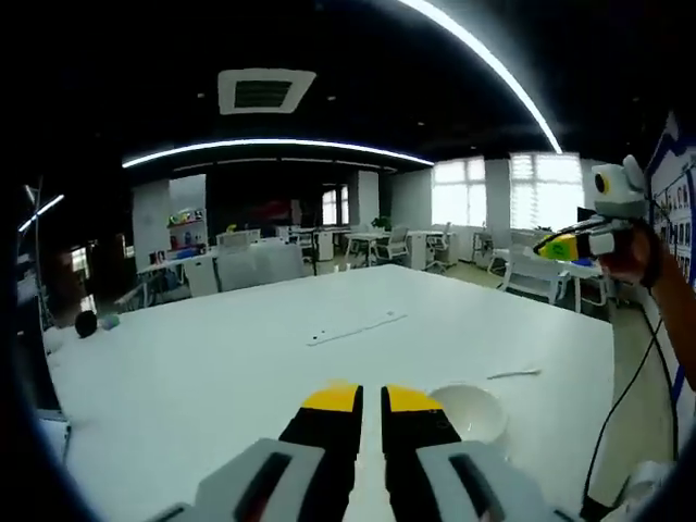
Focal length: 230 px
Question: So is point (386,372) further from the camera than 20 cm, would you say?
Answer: yes

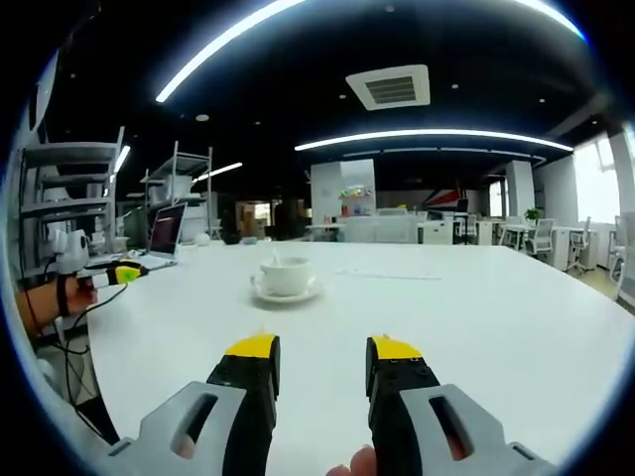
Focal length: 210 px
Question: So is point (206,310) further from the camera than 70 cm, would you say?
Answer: no

